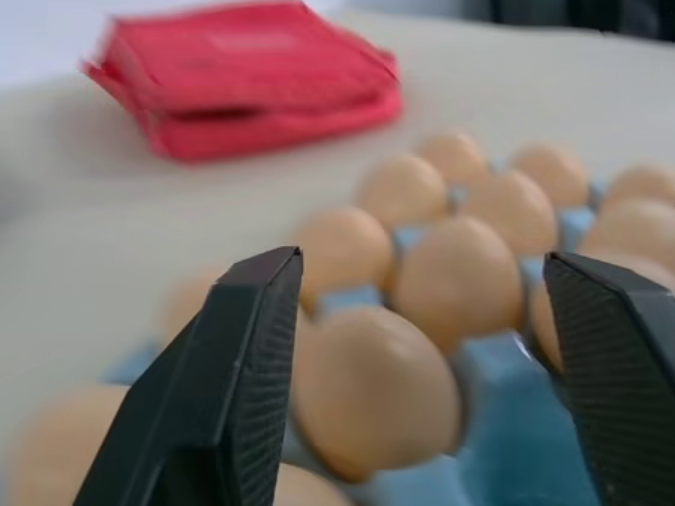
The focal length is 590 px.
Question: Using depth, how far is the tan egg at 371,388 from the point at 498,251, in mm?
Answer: 64 millimeters

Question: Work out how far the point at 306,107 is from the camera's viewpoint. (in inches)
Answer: 14.7 inches

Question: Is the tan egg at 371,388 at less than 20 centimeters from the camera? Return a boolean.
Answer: True

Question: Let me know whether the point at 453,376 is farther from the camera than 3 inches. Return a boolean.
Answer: True

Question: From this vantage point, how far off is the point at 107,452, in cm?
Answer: 6.3 centimeters

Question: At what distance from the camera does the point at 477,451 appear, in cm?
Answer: 13.6 centimeters

